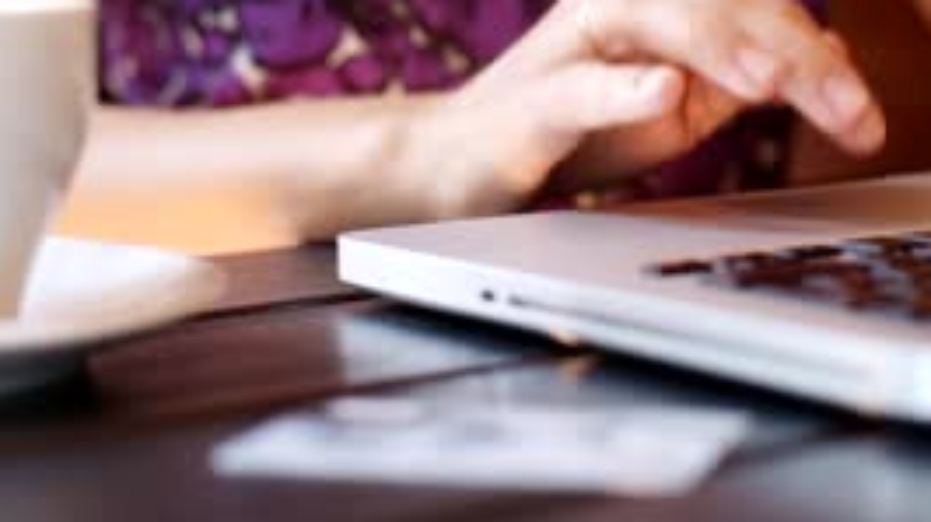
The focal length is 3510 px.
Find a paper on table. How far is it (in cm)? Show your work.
Location: (488, 446)
Edge pixels: (222, 446), (733, 446)
Size in the image = 733 - 222 = 511 px
True size ≈ 12.0 cm
Depth = focal length * true size / size in the image = 3510 * 12.0 / 511 = 82.4 cm
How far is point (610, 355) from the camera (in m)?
0.906
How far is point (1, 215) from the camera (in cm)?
90.4
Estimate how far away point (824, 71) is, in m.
1.064
